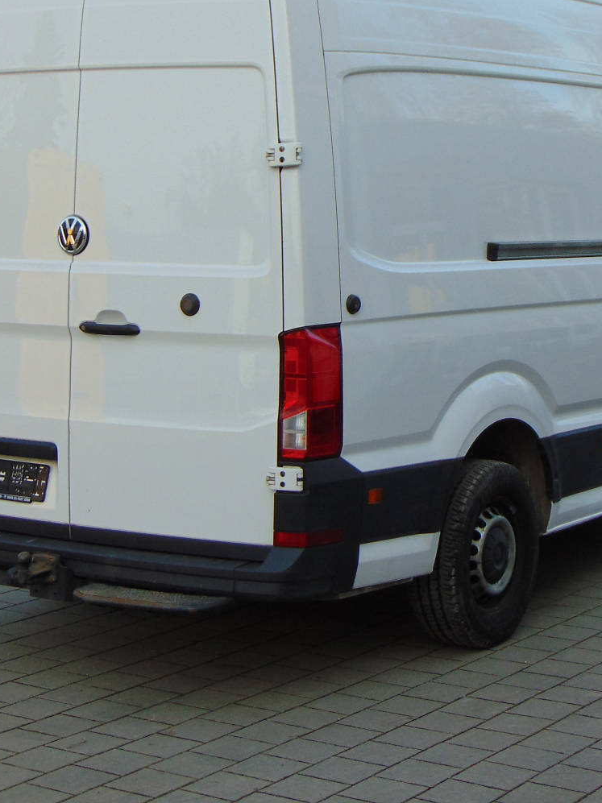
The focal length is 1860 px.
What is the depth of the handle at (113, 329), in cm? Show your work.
Edges: (79, 327), (140, 330)
Physical size: about 20.8 cm
Apparent size = sqrt((140 - 79)^2 + (330 - 327)^2) = 61 px
Depth = focal length * physical size / apparent size = 1860 * 20.8 / 61 = 634.2 cm
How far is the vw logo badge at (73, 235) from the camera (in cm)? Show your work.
Edges: (73, 214), (73, 255)
Physical size: about 14.4 cm
Apparent size = 255 - 214 = 41 px
Depth = focal length * physical size / apparent size = 1860 * 14.4 / 41 = 653.3 cm
